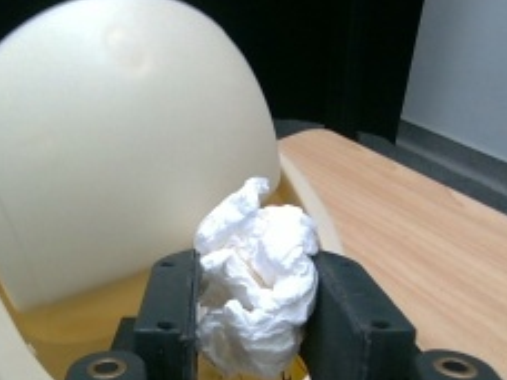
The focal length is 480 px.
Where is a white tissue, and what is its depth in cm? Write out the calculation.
Location: (254, 243)
Opposite edges: (255, 178), (255, 374)
Size in pixels = 374 - 178 = 196 px
True size ≈ 4.3 cm
Depth = focal length · true size / size in pixels = 480 · 4.3 / 196 = 10.5 cm
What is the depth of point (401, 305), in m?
0.34
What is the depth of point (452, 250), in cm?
38.6
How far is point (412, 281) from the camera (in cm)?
36.3
